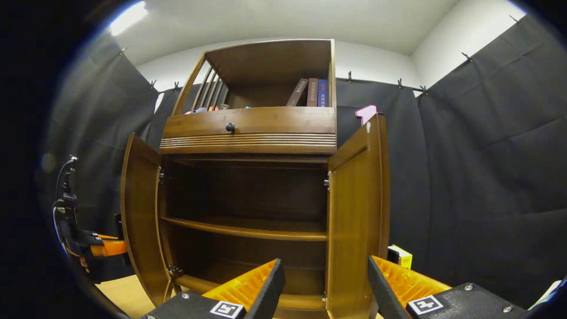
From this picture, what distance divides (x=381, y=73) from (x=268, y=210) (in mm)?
2205

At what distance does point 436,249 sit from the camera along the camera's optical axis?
69.6 cm

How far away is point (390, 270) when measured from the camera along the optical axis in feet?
0.310

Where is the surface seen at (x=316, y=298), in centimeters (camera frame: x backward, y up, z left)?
(-46.4, -51.9, -7.9)

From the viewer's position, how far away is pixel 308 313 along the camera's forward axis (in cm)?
39.2

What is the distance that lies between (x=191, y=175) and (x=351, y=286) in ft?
2.463

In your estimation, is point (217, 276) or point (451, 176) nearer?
point (217, 276)

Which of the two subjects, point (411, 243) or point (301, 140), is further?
point (411, 243)

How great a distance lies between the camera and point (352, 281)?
0.231 meters

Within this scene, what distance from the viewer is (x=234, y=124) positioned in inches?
21.38

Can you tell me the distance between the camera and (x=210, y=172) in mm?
938

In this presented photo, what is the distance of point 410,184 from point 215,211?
3.572ft

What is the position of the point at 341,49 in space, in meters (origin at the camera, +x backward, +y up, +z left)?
(-2.124, 1.738, -0.696)

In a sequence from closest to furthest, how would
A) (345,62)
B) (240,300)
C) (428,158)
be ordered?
(240,300) < (428,158) < (345,62)

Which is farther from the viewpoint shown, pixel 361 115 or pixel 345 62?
pixel 345 62

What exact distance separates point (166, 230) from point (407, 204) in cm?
118.6

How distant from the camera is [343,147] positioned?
0.344m

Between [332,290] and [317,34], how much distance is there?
2.947 metres

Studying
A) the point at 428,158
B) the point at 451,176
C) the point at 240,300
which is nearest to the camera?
the point at 240,300

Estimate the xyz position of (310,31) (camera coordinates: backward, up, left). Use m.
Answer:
(-2.044, 2.010, -0.241)

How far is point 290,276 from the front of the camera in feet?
2.195

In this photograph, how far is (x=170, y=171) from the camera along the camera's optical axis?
2.024 feet

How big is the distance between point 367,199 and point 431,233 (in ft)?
3.450
